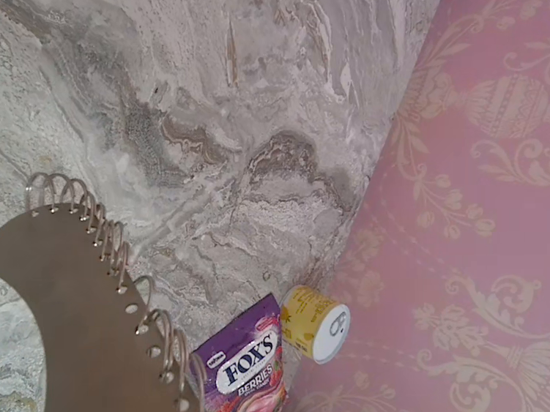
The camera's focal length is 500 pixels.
The width of the yellow can is 8.5 cm.
